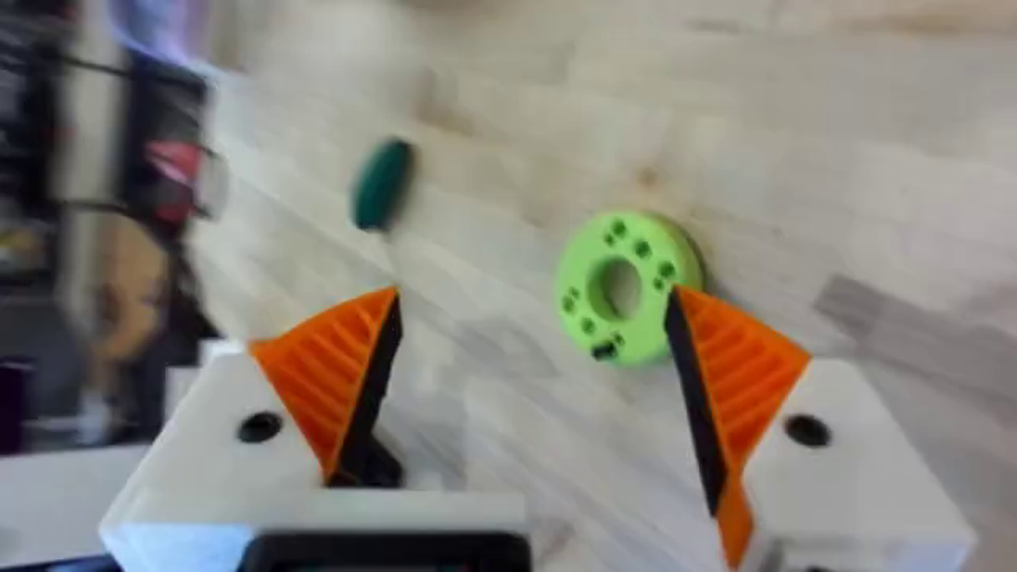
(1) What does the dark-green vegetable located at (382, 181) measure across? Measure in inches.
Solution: ~1.6 in
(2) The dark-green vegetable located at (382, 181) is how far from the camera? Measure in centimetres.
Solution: ~49.0 cm
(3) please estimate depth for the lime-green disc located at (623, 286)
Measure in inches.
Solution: ~13.6 in
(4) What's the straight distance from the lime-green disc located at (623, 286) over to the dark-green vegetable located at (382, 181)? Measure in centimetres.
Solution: ~24.4 cm
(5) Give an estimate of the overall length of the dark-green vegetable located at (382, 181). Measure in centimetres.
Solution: ~8.4 cm
